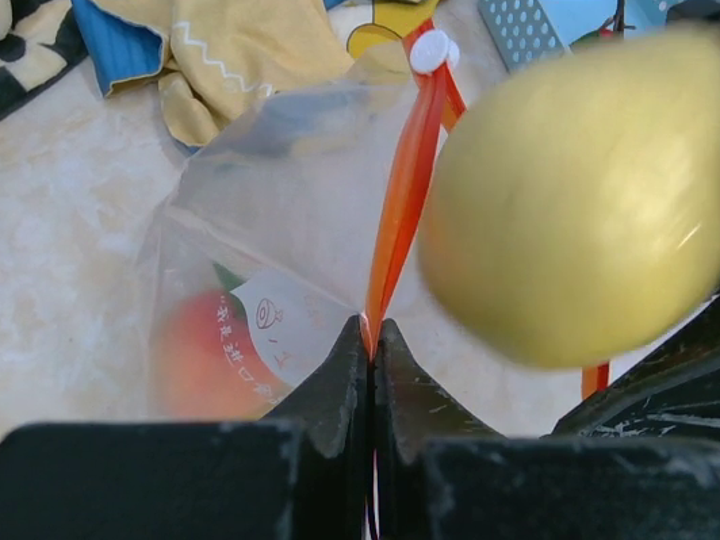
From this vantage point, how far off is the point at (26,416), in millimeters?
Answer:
~319 millimeters.
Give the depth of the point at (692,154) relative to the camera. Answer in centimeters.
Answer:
~9.8 centimeters.
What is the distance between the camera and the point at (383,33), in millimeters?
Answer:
~458 millimeters.
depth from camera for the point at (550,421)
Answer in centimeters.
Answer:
~37.0 centimeters.
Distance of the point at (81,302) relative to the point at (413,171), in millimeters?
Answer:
~296 millimeters.
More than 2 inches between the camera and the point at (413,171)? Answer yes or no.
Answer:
Yes.
